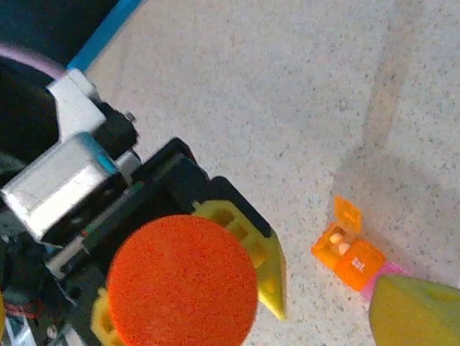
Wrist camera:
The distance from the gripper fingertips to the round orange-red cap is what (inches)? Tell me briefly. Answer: About 1.8 inches straight-line.
